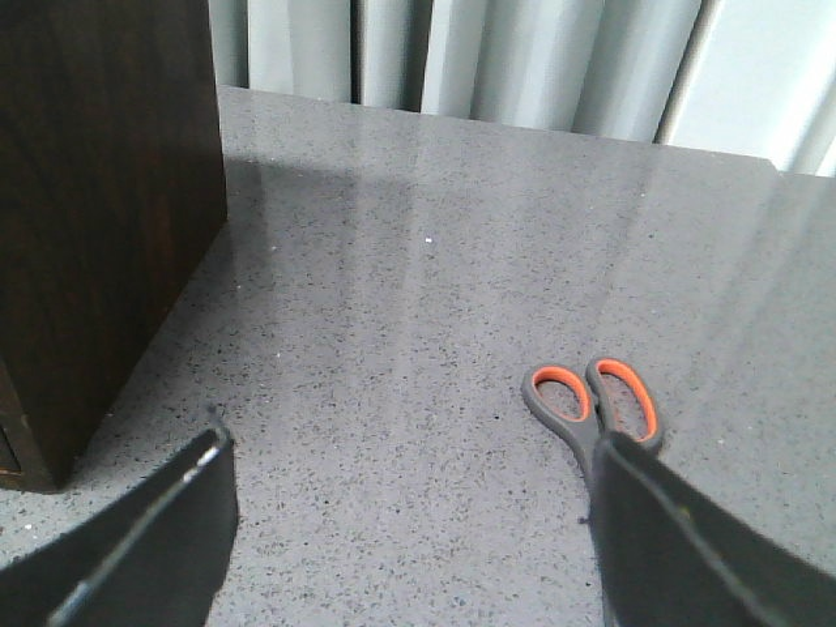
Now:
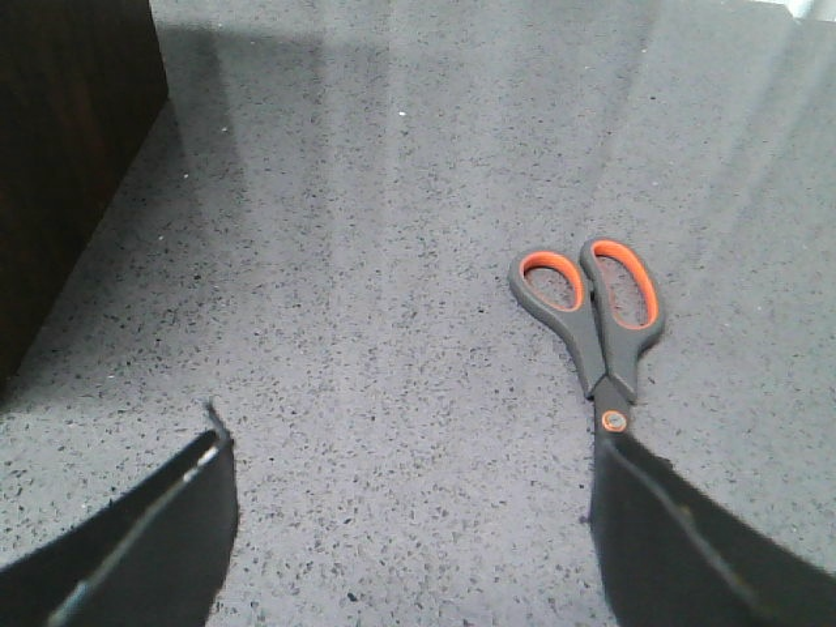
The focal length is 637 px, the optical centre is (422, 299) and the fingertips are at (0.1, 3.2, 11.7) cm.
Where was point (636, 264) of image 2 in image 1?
[637, 382]
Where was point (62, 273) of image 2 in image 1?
[129, 367]
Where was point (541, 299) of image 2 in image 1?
[551, 410]
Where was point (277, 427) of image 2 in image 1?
[311, 515]
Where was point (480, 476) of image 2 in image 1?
[494, 569]
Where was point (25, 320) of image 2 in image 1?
[95, 404]
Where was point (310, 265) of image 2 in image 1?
[344, 369]
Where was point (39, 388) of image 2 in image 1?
[103, 468]
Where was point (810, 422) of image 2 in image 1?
[798, 535]
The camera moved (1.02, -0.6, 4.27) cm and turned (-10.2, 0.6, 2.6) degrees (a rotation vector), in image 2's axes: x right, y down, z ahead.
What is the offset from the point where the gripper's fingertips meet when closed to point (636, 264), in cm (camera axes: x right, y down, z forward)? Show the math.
Same point in image 1: (637, 382)
Lens distortion: small
With the camera's turn undone = (637, 382) rotated by (10.2, -0.6, -2.6) degrees = (629, 258)
Parallax in x = 629 - 636 = -7 px, too small to triangulate
Estimated depth ≈ 34.9 cm
Right of the camera = (x - centre x) · depth / focal length = (636 - 422) · 34.9 / 637 = 11.7 cm
Down from the camera = (y - centre y) · depth / focal length = (264 - 299) · 34.9 / 637 = -1.9 cm
Offset = (right, down, depth) - fingertips = (11.7, -1.9, 34.9) - (0.1, 3.2, 11.7) = (11.6, -5.1, 23.2) cm
Would closing now pinch that exact spot? no
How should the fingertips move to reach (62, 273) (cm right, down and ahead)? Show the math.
Same point in image 1: (129, 367)
Lens distortion: small
With the camera's turn undone = (129, 367) rotated by (10.2, -0.6, -2.6) degrees = (123, 267)
Parallax in x = 123 - 62 = 61 px
Pixels from centre = 123 - 422 = -299 px
Depth = (focal length · move right - pixels from centre · move ahead) / parallax = (637 · 1.02 - (-299) · 4.27) / 61 = (649.74 - (-1276.73)) / 61 = 1926.47 / 61 = 31.6 cm
Right of the camera ≈ -17.7 cm
Down from the camera ≈ -1.3 cm
Offset = (right, down, depth) - fingertips = (-17.7, -1.3, 31.6) - (0.1, 3.2, 11.7) = (-17.8, -4.5, 19.9) cm
Would closing now pinch that exact spot? no
